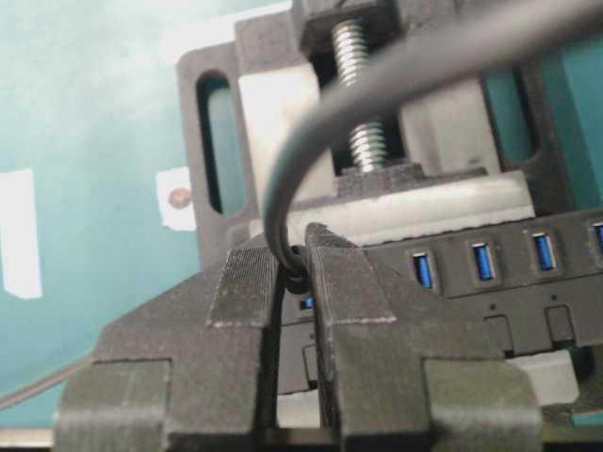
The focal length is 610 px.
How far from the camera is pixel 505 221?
21.4cm

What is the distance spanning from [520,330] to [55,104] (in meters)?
0.23

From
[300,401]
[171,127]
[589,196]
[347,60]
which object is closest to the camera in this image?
[300,401]

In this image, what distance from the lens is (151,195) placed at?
0.28 metres

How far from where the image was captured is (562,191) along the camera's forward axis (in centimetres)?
25.5

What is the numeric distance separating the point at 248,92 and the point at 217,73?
36 mm

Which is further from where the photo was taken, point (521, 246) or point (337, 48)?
point (337, 48)

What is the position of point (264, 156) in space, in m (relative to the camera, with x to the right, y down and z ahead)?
(-0.014, -0.032, 0.252)

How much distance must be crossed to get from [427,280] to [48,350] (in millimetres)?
173

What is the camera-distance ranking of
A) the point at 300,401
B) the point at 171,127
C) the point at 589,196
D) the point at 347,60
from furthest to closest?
1. the point at 171,127
2. the point at 589,196
3. the point at 347,60
4. the point at 300,401

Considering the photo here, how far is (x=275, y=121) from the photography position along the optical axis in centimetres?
25.5

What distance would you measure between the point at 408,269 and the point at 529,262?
0.134 feet

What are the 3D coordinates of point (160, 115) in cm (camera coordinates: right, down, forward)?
(-6.5, -5.6, 29.1)

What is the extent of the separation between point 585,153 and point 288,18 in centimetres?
14.2

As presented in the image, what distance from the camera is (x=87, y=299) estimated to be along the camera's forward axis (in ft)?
0.91

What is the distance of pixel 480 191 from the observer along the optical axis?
215 mm

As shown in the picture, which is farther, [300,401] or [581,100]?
[581,100]

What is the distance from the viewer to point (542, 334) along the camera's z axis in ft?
0.67

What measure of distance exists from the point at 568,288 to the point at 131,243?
0.604 feet

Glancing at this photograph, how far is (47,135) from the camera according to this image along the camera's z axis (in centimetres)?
29.5

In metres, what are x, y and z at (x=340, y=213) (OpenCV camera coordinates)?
(0.015, -0.007, 0.219)

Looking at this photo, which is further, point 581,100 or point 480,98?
point 581,100

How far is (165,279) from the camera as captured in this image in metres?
0.28
